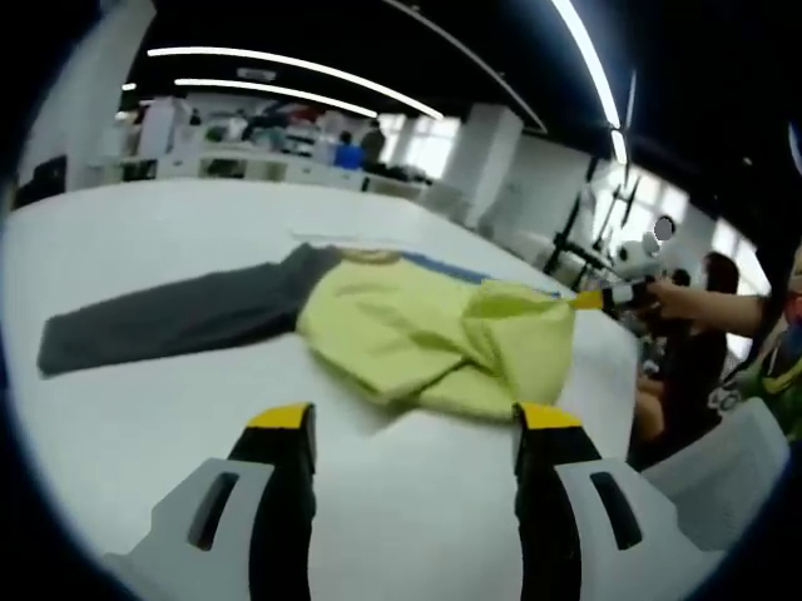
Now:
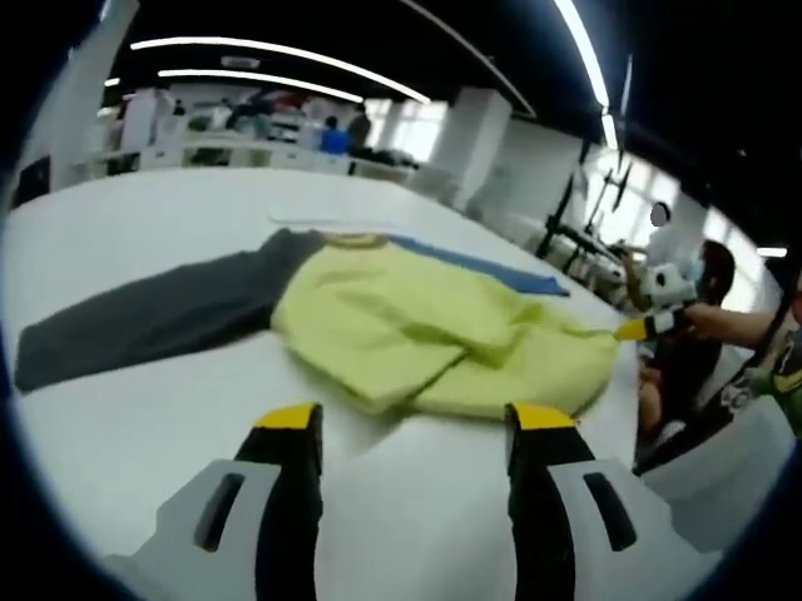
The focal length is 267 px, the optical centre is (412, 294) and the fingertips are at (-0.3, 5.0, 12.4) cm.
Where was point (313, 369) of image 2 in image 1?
[334, 367]
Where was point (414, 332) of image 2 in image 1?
[421, 339]
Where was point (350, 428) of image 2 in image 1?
[361, 422]
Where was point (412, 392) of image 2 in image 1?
[416, 389]
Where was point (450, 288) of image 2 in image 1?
[456, 301]
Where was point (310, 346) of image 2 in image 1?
[330, 347]
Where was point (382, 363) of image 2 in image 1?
[392, 365]
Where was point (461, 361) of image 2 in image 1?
[463, 365]
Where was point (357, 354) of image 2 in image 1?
[370, 357]
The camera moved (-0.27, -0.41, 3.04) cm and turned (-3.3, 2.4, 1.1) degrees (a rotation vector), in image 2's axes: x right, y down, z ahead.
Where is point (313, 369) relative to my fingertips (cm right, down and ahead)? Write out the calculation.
Match in image 1: (334, 367)
Lens distortion: too large to triangulate
Depth by eye ≈ 17.7 cm
Right of the camera ≈ -7.1 cm
Down from the camera ≈ 5.5 cm
Offset = (right, down, depth) - fingertips = (-7.1, 5.5, 17.7) - (-0.3, 5.0, 12.4) = (-6.8, 0.5, 5.3) cm
Between the fingers? no
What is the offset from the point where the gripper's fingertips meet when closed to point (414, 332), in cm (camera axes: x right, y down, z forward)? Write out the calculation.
Match in image 1: (421, 339)
Lens distortion: small
Corrected for the turn = (421, 339) rotated by (3.3, -2.4, -1.1) degrees = (410, 323)
Parallax in y = 323 - 332 = -9 px, too small to triangulate
Depth by eye ≈ 24.0 cm
Right of the camera = (x - centre x) · depth / focal length = (414 - 412) · 24.0 / 267 = 0.2 cm
Down from the camera = (y - centre y) · depth / focal length = (332 - 294) · 24.0 / 267 = 3.4 cm
Offset = (right, down, depth) - fingertips = (0.2, 3.4, 24.0) - (-0.3, 5.0, 12.4) = (0.5, -1.6, 11.6) cm
Between the fingers? no
